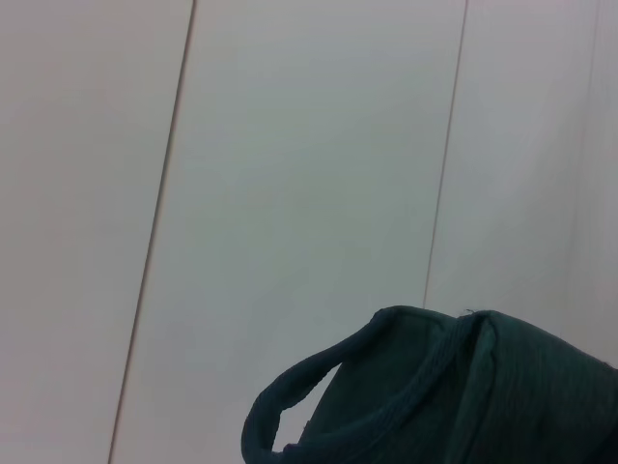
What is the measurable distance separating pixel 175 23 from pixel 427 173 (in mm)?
364

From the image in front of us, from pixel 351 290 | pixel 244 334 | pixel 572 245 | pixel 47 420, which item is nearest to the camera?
pixel 47 420

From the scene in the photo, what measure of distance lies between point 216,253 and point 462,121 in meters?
0.407

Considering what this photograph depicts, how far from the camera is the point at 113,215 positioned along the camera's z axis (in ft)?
1.541

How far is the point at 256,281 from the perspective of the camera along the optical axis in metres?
0.567

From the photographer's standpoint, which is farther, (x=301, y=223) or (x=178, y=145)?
(x=301, y=223)

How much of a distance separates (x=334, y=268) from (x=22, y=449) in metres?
0.334

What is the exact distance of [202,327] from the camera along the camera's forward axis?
0.529m

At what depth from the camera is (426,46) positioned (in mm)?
720

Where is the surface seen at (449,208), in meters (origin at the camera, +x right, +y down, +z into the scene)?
(0.190, -0.035, 0.763)

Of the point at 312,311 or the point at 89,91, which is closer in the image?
the point at 89,91

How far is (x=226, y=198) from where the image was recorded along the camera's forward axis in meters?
0.540

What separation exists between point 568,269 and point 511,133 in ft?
0.914

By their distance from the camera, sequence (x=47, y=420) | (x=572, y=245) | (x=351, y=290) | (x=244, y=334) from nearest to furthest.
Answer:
(x=47, y=420)
(x=244, y=334)
(x=351, y=290)
(x=572, y=245)

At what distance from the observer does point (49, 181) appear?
1.432 feet

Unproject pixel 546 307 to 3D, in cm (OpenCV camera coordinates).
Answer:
(38.4, 11.5, 93.8)

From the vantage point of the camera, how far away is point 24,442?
0.434 metres

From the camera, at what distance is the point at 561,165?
0.951 metres

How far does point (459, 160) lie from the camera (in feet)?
2.531

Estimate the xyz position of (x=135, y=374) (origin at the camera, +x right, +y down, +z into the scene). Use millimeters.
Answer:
(-138, 115, 489)

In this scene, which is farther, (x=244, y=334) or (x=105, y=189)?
(x=244, y=334)

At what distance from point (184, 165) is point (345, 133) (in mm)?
200

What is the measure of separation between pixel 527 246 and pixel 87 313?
2.192ft
